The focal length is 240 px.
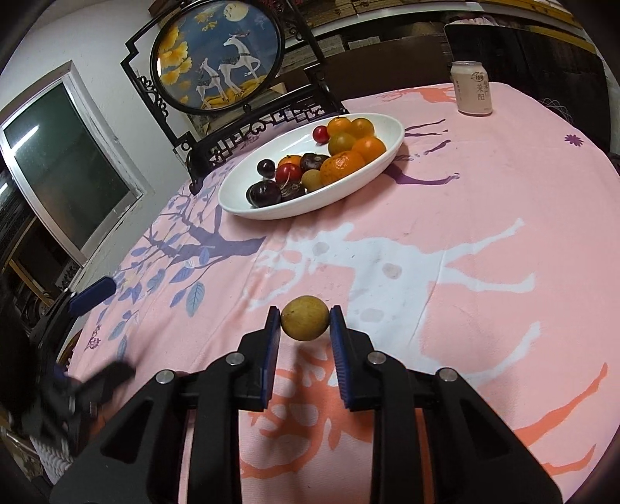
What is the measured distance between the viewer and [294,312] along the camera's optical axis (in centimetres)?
11.8

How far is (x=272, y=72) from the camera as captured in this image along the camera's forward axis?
40.3cm

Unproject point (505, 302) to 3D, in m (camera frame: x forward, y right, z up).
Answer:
(0.104, 0.120, -0.030)

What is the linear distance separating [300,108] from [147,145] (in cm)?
116.2

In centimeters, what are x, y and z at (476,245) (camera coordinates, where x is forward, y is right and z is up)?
(13.9, 12.1, 0.5)

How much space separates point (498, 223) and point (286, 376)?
0.190 metres

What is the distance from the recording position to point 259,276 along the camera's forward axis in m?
0.211

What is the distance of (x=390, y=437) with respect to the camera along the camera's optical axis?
4.5 centimetres

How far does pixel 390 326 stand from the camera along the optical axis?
5.20 inches

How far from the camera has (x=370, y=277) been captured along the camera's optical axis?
16.4cm

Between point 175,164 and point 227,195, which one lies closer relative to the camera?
point 227,195

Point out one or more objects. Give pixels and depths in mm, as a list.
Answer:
- small yellow-brown fruit (305, 318): 116 mm
- white bowl (271, 211): 215 mm

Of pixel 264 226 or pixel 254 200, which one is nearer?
pixel 254 200

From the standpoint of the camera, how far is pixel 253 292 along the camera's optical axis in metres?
0.201

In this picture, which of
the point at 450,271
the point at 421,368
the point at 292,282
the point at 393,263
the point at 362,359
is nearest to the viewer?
the point at 362,359

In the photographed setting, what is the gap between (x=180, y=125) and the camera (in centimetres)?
124.0

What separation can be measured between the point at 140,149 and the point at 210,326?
4.612 feet

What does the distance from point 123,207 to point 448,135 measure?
153.7 centimetres
